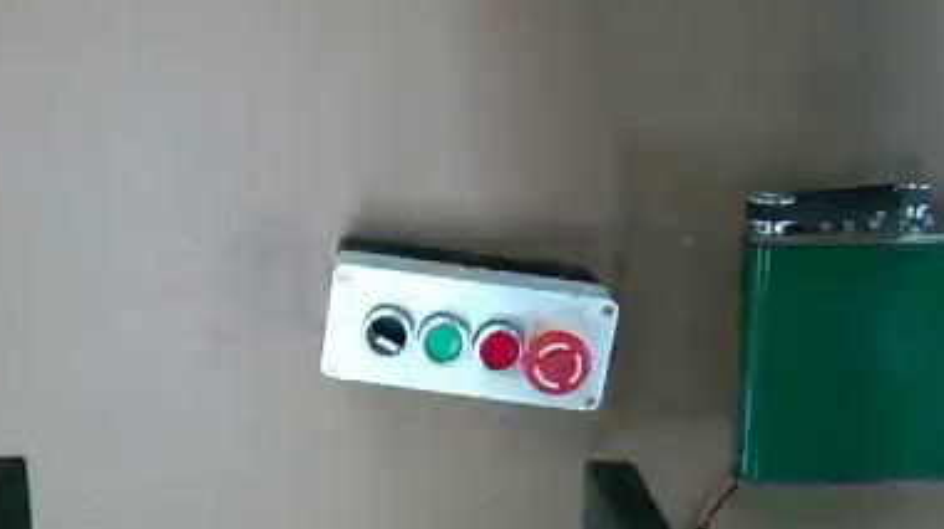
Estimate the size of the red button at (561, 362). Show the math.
True size ≈ 3.8 cm
Edges: (525, 362), (590, 362)
Size in the image = 590 - 525 = 65 px
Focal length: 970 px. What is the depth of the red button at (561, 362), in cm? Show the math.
Depth = focal length × true size / size in the image = 970 × 3.8 / 65 = 56.7 cm
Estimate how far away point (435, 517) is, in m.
0.665
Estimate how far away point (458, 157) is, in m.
0.622
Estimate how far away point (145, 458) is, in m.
0.659
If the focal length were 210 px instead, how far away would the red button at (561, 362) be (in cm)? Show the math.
Depth = focal length × true size / size in the image = 210 × 3.8 / 65 = 12.3 cm
